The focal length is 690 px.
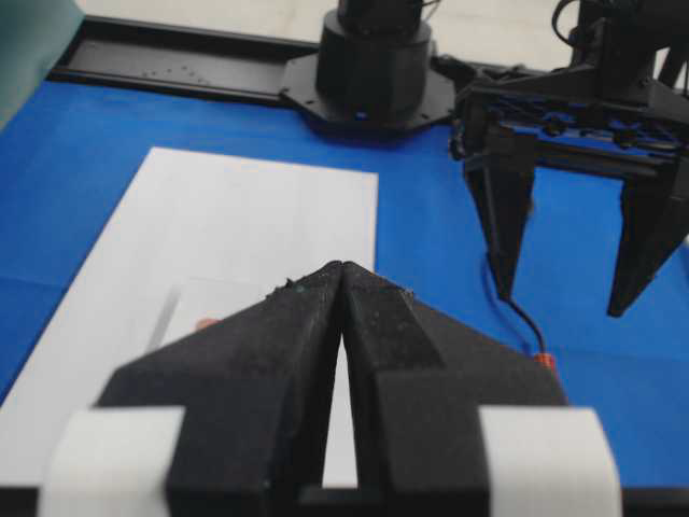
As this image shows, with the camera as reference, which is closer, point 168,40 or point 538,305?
point 538,305

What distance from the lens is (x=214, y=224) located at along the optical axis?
40.7 cm

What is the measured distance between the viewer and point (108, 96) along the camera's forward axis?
0.516m

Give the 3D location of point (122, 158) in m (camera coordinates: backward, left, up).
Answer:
(-0.453, 0.139, 0.064)

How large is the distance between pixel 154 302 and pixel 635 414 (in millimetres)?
246

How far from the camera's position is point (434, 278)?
15.31 inches

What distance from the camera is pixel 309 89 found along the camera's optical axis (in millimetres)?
525

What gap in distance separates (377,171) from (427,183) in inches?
1.41

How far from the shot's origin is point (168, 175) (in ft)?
1.457

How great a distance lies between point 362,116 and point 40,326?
0.895 feet

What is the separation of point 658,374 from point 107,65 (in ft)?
1.483

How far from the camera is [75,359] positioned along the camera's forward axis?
32.0 cm

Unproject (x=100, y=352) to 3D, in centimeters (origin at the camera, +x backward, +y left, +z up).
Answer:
(-32.5, 11.0, -4.6)

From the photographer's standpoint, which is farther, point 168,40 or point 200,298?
point 168,40

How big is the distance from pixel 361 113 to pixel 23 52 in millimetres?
251

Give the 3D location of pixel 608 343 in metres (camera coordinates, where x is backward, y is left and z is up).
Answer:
(-0.367, -0.149, -0.047)

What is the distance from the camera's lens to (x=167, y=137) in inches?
18.88

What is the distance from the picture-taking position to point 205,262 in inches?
14.95

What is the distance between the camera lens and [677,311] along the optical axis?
396mm

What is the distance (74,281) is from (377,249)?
6.66 inches

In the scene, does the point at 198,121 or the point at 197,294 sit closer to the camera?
the point at 197,294
